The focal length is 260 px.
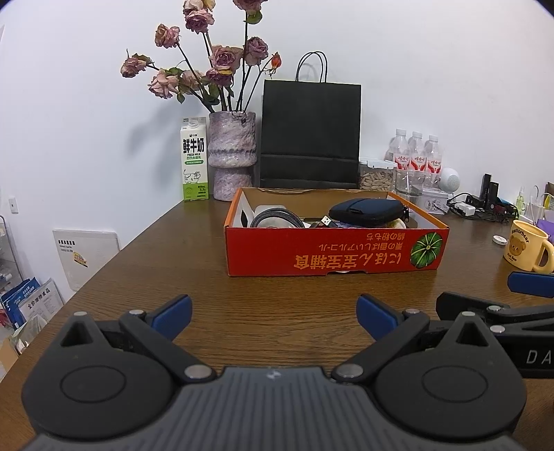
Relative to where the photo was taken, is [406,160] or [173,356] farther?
[406,160]

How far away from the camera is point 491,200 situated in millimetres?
695

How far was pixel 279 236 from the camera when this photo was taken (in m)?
0.318

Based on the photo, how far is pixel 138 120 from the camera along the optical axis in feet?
2.376

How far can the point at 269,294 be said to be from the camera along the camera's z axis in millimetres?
308

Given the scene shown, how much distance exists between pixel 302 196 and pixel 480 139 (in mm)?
757

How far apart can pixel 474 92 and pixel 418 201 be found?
52.2 cm

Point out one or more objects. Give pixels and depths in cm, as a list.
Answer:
- USB plug (325, 220): 40.2 cm
- dark blue zip pouch (367, 212): 34.7 cm
- snack jar (376, 173): 65.0 cm
- milk carton (195, 160): 67.2 cm
- black paper bag (310, 135): 62.5 cm
- red cardboard box (332, 252): 33.0 cm

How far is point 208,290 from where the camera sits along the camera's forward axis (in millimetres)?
314

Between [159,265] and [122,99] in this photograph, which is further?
[122,99]

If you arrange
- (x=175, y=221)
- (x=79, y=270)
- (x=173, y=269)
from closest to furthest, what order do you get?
(x=173, y=269), (x=175, y=221), (x=79, y=270)

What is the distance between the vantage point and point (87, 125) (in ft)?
2.383

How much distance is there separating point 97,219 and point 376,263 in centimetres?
100.4

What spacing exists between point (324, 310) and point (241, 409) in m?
0.247

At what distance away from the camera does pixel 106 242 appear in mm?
888

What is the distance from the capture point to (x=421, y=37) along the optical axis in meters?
0.567

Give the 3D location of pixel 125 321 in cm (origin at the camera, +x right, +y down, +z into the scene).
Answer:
(-5.6, 3.3, 8.2)

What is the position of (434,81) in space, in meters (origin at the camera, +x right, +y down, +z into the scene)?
(0.529, -0.499, 0.623)
